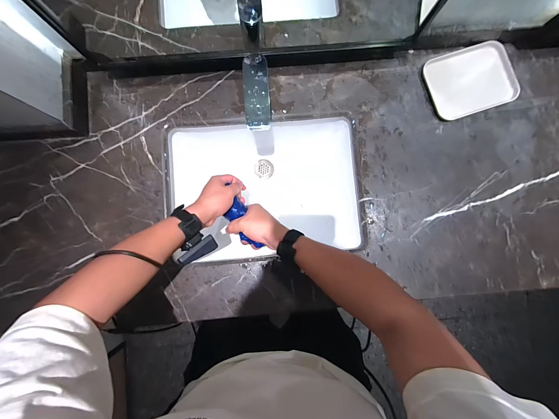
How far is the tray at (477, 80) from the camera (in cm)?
59.4
